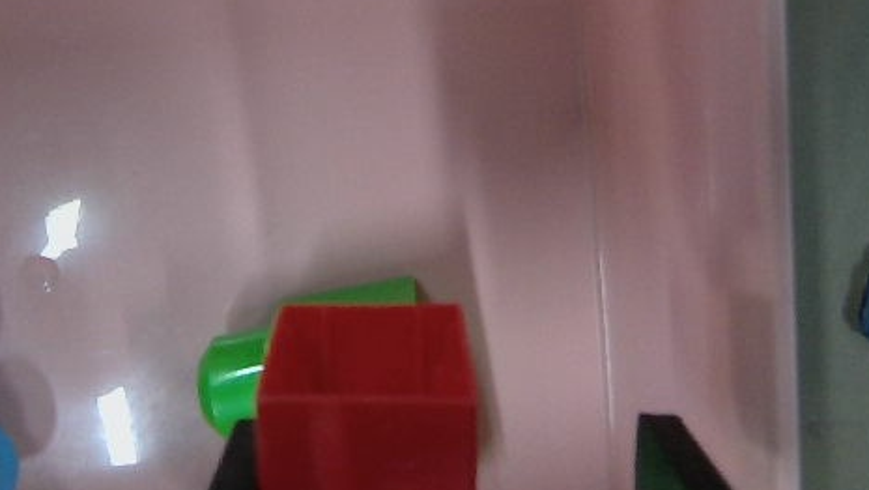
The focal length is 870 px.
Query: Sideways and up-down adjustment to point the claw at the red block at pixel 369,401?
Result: left: 1.5 centimeters / up: 1.9 centimeters
